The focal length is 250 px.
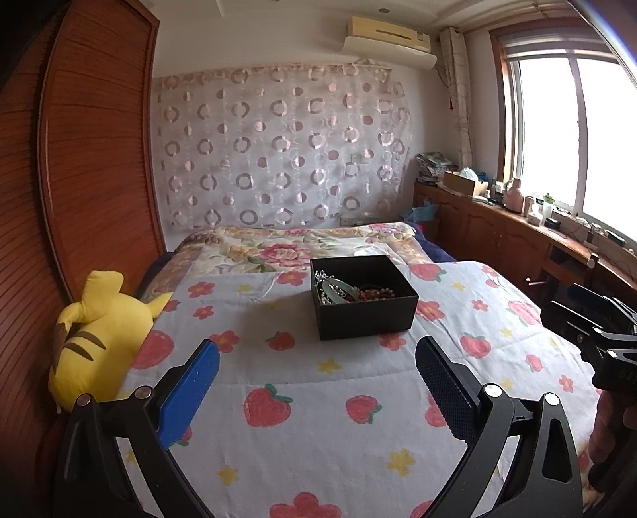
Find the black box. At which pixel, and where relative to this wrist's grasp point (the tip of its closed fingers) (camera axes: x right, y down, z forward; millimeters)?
(368, 319), offset (63, 25, 164)

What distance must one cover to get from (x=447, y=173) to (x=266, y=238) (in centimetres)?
152.6

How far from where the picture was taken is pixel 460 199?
158.1 centimetres

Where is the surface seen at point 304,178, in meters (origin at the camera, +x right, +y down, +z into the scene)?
(-0.118, -0.801, 2.013)

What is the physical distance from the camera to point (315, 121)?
179.0cm

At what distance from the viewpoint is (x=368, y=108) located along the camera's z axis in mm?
1779

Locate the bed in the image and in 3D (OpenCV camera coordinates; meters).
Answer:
[319,430], at (0.001, 0.148, 0.193)

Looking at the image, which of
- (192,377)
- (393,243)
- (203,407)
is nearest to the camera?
(192,377)

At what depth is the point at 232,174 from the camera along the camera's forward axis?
1882 mm

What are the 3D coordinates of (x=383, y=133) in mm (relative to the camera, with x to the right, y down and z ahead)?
(584, -1229, 1894)

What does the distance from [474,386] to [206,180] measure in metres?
2.22

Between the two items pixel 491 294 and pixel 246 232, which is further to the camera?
pixel 246 232

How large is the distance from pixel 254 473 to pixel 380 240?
4.284ft

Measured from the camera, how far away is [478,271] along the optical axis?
463 mm

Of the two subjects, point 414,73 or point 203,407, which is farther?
point 414,73

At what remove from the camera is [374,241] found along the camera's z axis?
133.9 centimetres

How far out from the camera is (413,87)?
1.72m

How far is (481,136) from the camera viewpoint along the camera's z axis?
62.06 inches

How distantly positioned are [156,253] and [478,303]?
1348 millimetres
